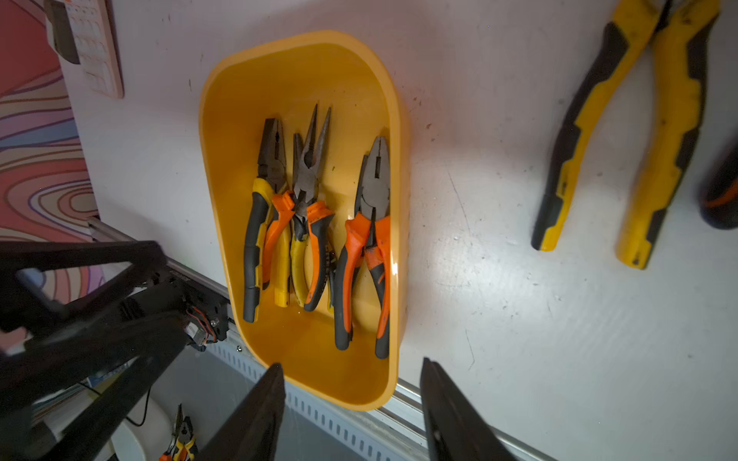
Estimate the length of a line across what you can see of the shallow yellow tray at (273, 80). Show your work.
Actual span ≈ 24.4 cm
Opposite edges: (289, 38), (347, 407)
Span in the image = √((347 − 289)² + (407 − 38)²) = 374 px
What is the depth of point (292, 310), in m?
0.291
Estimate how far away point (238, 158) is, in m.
0.238
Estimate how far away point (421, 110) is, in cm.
18.7
